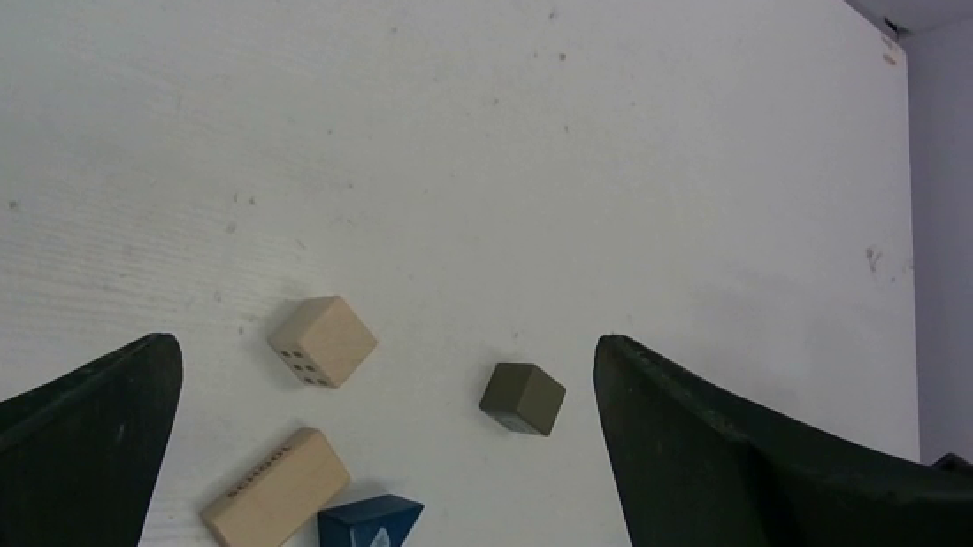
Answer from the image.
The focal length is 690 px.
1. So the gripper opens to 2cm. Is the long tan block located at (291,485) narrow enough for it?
Nope.
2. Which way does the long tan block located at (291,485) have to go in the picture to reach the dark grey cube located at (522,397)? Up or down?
up
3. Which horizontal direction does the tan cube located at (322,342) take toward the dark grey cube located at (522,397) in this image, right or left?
right
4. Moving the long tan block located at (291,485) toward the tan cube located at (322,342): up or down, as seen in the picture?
up
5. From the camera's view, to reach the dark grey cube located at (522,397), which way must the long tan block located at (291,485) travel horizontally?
right
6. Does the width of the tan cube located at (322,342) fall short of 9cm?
Yep.
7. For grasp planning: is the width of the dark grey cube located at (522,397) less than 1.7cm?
Nope.
